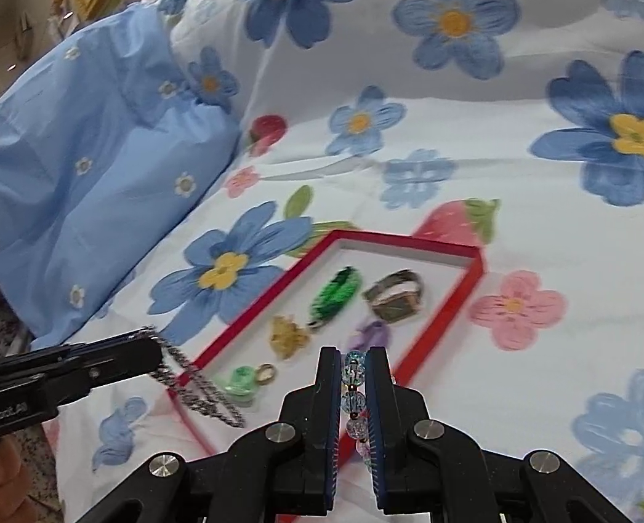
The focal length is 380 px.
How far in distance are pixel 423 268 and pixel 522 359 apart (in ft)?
0.513

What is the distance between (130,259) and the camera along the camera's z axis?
68.3 cm

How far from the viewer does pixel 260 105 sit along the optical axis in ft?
2.428

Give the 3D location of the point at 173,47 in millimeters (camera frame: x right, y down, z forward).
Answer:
(-382, -535, 796)

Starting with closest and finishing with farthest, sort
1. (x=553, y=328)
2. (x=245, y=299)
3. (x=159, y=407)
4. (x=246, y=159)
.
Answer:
1. (x=553, y=328)
2. (x=159, y=407)
3. (x=245, y=299)
4. (x=246, y=159)

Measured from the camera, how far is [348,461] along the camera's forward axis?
24.7 centimetres

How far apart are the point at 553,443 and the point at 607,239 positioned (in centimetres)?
19.9

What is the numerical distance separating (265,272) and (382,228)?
0.161 metres

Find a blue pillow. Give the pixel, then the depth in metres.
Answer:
(93, 181), 0.748 metres

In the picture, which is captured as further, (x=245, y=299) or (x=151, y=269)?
(x=151, y=269)

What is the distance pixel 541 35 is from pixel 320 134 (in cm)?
41.0

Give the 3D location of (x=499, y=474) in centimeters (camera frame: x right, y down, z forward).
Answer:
(3.7, 4.6, 6.5)

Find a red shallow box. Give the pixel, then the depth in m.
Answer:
[438, 323], 0.296 m

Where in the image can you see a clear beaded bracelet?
(355, 391)

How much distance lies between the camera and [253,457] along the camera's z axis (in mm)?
71

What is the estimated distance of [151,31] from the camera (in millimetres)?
789

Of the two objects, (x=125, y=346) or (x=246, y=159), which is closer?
(x=125, y=346)

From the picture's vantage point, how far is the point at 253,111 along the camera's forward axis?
2.493ft

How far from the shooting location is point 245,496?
6.0cm

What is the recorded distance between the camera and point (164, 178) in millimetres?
721
